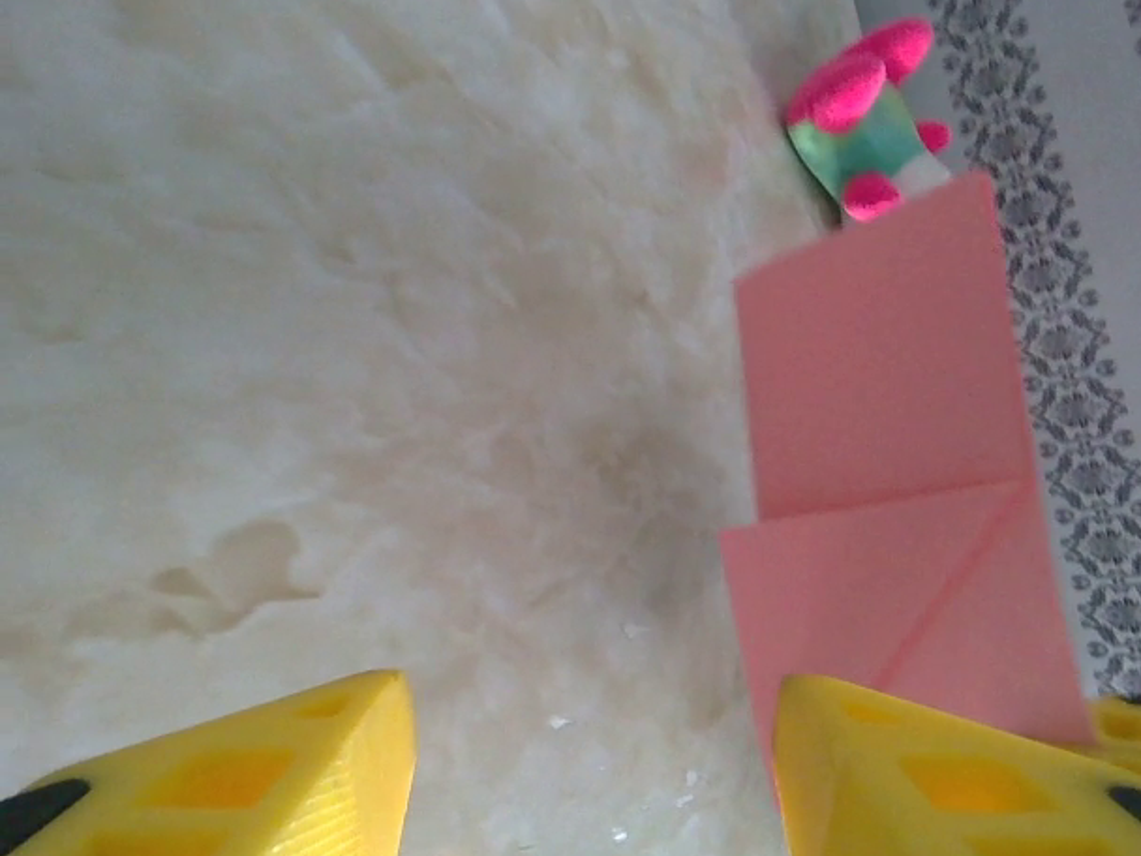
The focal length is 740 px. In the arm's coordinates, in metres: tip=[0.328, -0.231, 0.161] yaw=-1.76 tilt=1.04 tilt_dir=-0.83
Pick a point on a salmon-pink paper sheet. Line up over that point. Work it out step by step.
Salmon-pink paper sheet: pixel (882, 415)
Where the gripper would land: (195, 686)
Gap right in the picture ≈ 0.158 m
Gap up in the picture ≈ 0.086 m
Picture right, in the arm's axes = (cos(yaw), sin(yaw)) = (cos(-1.76), sin(-1.76)) = (-0.188, -0.982)
Picture up, in the arm's axes = (-sin(yaw), cos(yaw)) = (0.982, -0.188)
Move = gap right × picture right + gap up × picture up = 0.158 × (-0.188, -0.982) + 0.086 × (0.982, -0.188) = (0.055, -0.171) m
Goal = tip + move = (0.328, -0.231) + (0.055, -0.171) = (0.383, -0.402) m
Distance to move = √(0.055² + (-0.171)²) = 0.180 m
Lined up already (within 0.02 m)? 0.180 ≥ 0.02, so no
